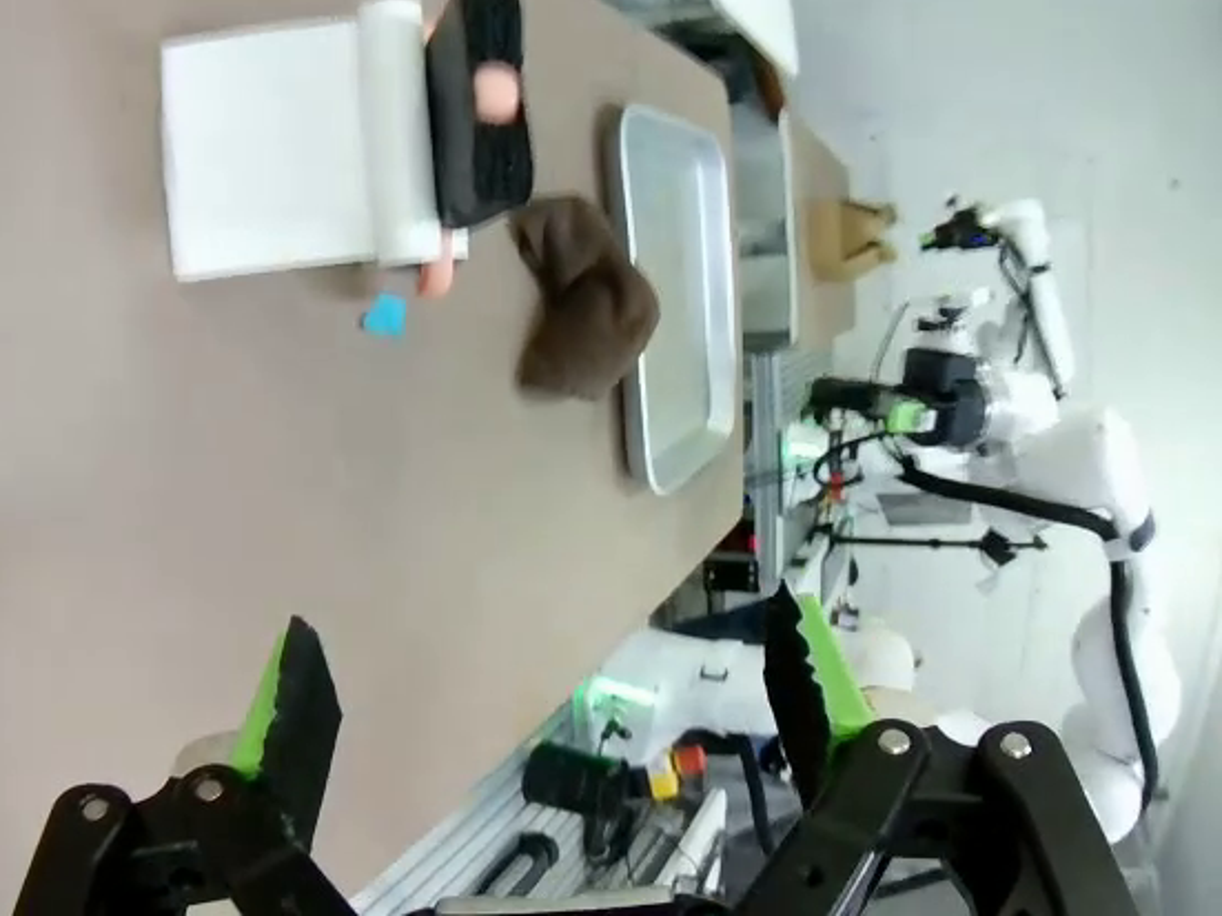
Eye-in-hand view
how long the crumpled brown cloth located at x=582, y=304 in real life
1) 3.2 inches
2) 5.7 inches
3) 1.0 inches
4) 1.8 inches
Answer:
2)
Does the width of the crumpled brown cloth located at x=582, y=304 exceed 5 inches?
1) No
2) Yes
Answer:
1)
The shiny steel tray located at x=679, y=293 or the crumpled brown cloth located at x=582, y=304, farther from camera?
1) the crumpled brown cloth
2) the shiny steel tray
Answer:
2)
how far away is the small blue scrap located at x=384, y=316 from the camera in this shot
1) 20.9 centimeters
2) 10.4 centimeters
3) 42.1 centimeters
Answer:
3)
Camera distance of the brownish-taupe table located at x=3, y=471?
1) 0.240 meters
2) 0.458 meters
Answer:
1)
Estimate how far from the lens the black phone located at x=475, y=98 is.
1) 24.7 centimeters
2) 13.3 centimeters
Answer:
1)
